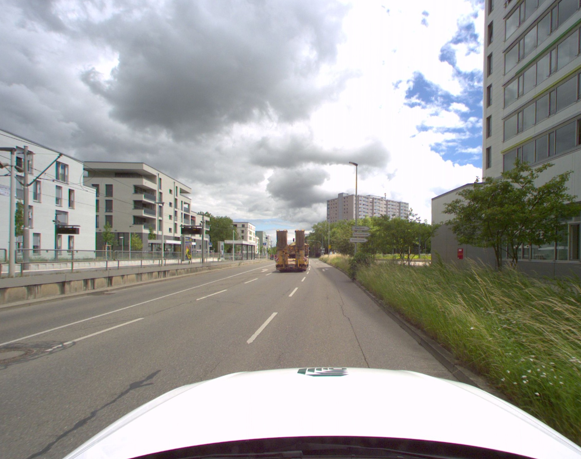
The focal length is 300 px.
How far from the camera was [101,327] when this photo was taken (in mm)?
6791

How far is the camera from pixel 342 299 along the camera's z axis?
32.9ft

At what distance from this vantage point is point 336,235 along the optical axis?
2268 inches

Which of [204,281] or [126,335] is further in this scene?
[204,281]

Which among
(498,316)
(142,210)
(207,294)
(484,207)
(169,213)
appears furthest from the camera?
(169,213)

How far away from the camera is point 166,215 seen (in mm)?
69225

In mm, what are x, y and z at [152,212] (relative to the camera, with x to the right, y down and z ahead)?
(-27098, -3061, 63261)

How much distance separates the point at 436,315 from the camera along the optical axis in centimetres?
447

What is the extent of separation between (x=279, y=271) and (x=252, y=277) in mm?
6032

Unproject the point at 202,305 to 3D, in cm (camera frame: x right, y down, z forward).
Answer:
(-266, 235, 943)

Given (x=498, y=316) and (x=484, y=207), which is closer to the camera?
(x=498, y=316)

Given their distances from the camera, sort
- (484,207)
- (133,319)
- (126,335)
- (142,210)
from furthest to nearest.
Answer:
(142,210), (484,207), (133,319), (126,335)

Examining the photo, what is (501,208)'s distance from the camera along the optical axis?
24.8ft

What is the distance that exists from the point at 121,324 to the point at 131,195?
58694mm

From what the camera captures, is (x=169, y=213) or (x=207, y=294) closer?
(x=207, y=294)

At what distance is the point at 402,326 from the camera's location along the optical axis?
228 inches

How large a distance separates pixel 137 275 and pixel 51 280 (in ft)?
17.9

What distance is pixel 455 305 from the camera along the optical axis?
13.6 ft

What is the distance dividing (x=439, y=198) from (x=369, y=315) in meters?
19.9

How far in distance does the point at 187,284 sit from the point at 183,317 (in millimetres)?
8838

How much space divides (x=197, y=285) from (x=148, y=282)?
3074mm

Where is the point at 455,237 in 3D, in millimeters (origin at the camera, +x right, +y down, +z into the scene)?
(5192, 244, 8956)

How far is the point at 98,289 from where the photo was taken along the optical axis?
44.4ft
